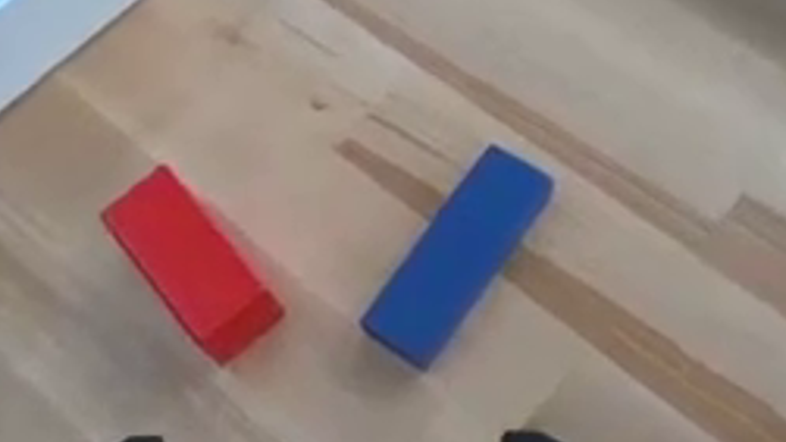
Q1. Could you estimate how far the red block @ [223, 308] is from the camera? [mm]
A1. Roughly 326 mm from the viewpoint.

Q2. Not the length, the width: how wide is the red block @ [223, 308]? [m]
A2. I'd estimate 0.03 m.

